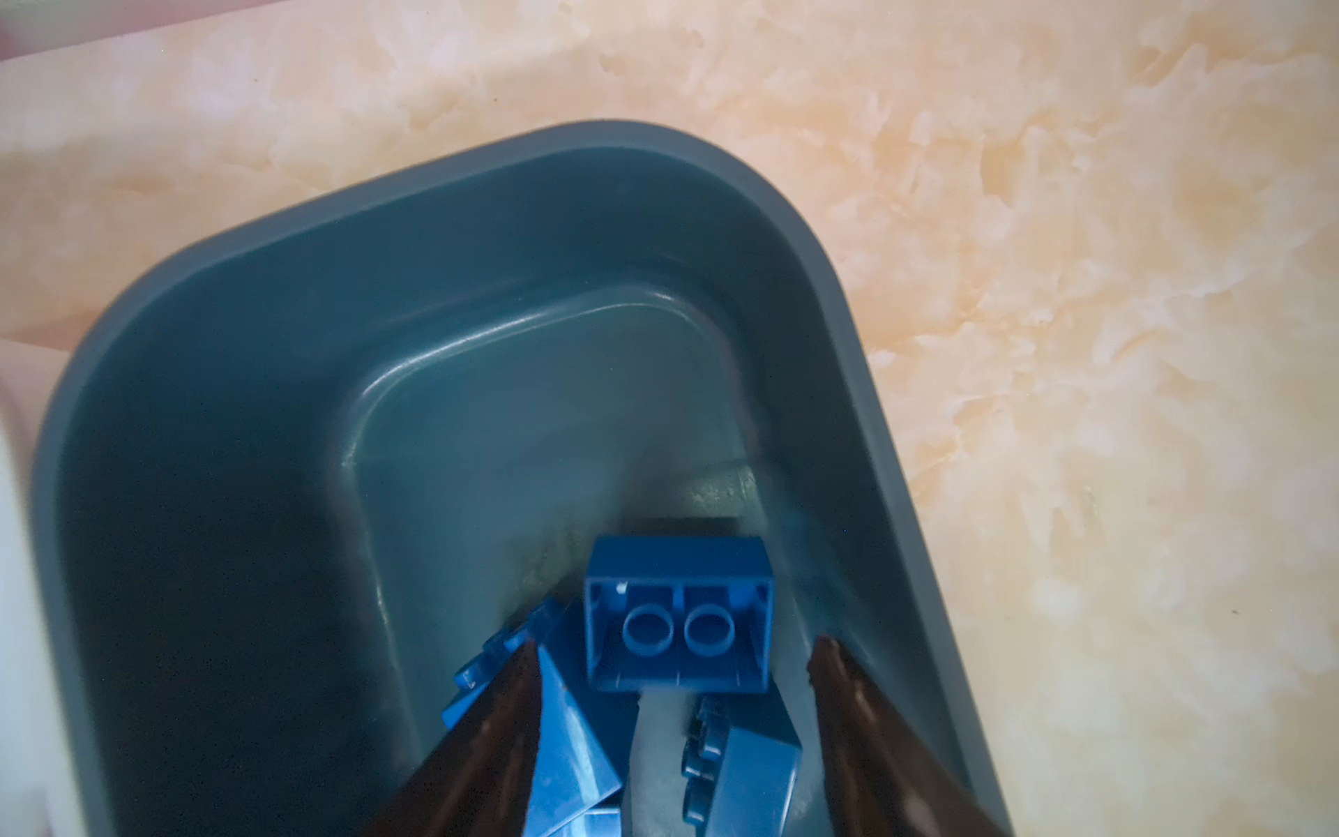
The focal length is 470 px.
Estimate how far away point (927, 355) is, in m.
0.157
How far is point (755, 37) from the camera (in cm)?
16.3
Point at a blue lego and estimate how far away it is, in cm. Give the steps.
Position in the image: (678, 616)
Edges: (585, 615), (773, 615)
Span in the image = 773 − 585 = 188 px
Real span ≈ 4.8 cm
Distance = focal length × real span ÷ span in the image = 470 × 4.8 ÷ 188 = 12.0 cm
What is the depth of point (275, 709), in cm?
11.9
